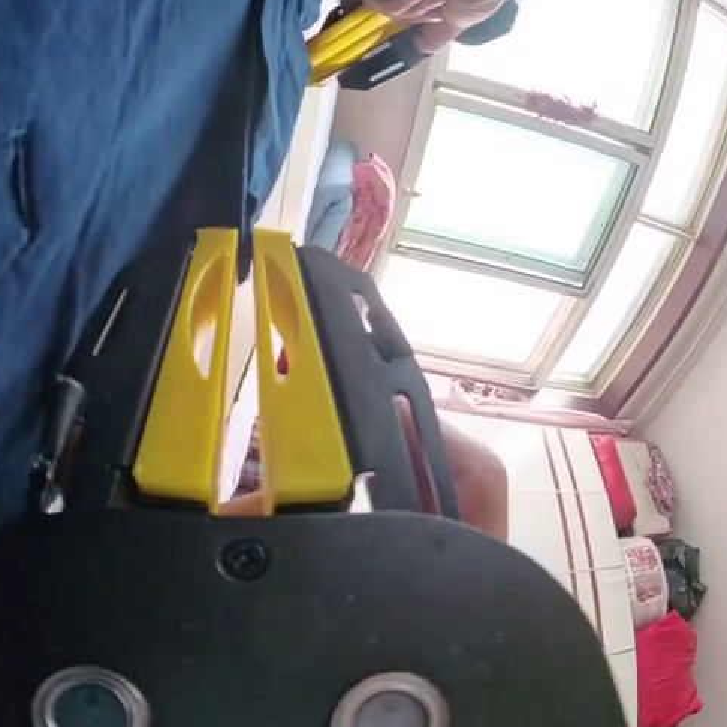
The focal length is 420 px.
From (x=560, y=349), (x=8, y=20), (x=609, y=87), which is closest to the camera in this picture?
(x=8, y=20)

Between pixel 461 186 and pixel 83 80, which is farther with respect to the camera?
pixel 461 186

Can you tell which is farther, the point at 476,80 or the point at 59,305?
the point at 476,80

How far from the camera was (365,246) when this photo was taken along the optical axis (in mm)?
3043

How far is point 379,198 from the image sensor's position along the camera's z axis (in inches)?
111.37

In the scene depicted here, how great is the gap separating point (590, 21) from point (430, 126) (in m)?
1.754

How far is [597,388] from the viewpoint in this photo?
5.272 metres

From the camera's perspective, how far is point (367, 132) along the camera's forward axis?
3172mm

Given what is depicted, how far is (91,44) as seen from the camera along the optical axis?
0.322ft

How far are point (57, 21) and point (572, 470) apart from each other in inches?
213.93

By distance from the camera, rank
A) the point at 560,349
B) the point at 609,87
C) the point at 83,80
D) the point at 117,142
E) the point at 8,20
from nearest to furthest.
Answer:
the point at 8,20, the point at 83,80, the point at 117,142, the point at 609,87, the point at 560,349

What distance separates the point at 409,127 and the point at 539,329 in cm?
281.7

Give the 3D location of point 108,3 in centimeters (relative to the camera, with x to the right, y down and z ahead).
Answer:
(-9.4, -13.6, 9.7)

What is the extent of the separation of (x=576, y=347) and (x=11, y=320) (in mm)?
5589

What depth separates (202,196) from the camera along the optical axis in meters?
0.282

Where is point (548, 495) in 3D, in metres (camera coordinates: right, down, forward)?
(1.998, 1.481, 4.404)

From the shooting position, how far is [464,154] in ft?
11.355

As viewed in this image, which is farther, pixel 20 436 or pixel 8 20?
pixel 20 436

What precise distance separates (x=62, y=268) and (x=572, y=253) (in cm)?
485.1

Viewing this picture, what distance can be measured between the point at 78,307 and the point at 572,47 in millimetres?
4110

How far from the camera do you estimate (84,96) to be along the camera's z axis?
0.108 metres

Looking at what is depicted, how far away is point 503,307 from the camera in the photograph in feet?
14.933

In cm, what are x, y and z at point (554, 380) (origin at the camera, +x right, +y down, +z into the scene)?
(242.5, 32.4, 526.4)
